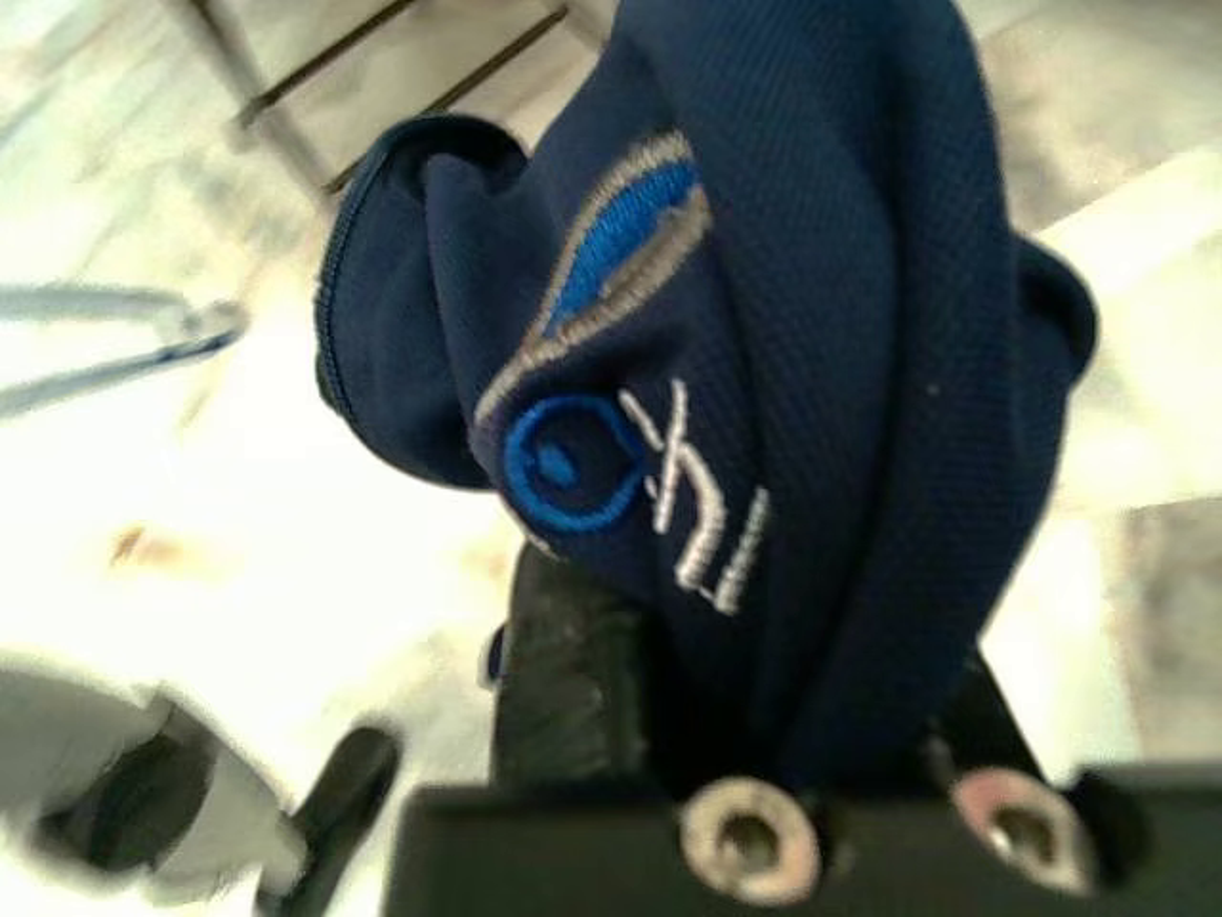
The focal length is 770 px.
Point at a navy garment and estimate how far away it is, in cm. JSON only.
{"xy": [707, 277], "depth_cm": 6.3}
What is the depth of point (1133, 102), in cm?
94.6
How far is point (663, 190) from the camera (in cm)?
6.6
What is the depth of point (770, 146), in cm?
6.1
